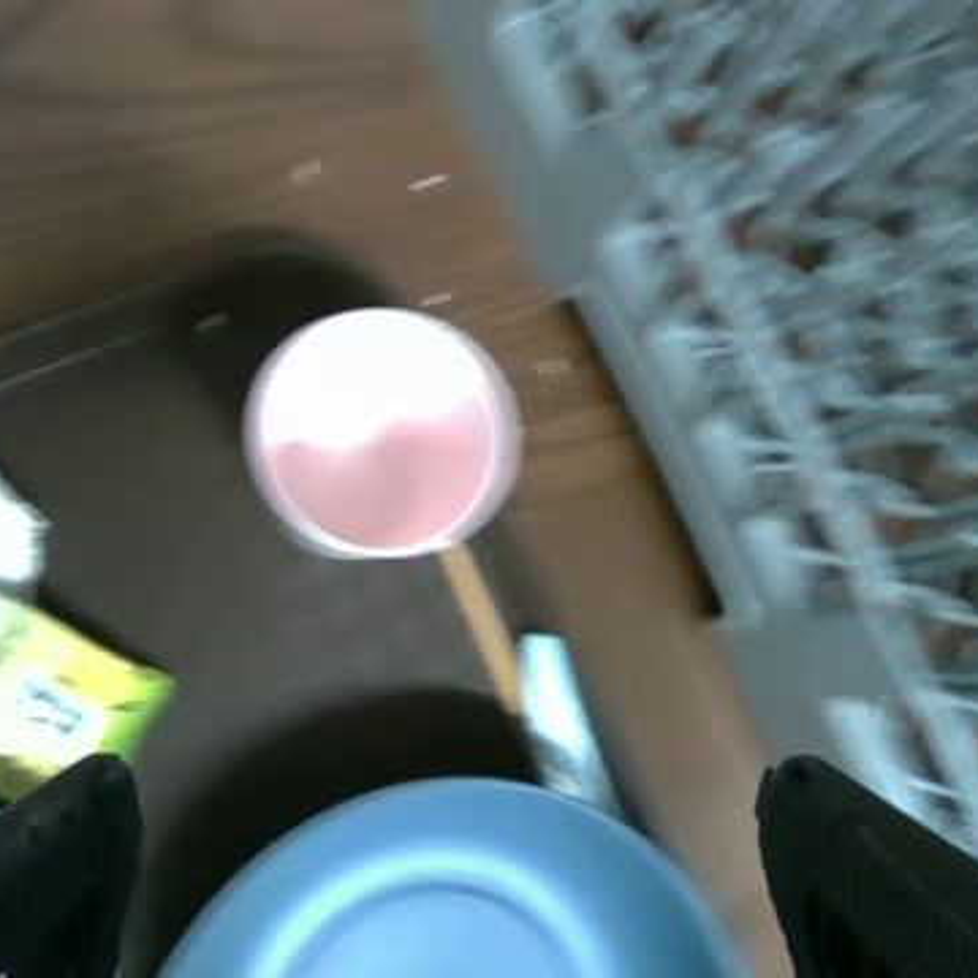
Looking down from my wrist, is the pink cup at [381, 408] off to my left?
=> Yes
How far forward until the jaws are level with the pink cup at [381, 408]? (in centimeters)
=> 19.7 cm in the pointing direction.
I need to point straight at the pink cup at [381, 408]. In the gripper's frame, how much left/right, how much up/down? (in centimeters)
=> It's 2.4 cm left and 3.0 cm down.
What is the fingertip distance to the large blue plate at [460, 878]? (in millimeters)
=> I estimate 245 mm.
